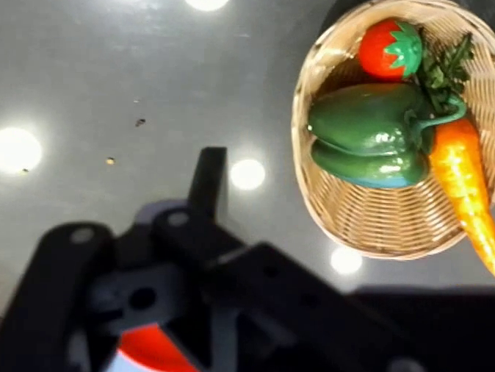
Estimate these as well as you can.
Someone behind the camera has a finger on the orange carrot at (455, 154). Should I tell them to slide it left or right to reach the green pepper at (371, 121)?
left
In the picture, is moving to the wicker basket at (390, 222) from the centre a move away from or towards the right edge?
towards
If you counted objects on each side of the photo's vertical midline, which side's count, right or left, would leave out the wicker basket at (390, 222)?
left
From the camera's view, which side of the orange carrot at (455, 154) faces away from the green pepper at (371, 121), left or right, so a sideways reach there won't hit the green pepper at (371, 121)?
right
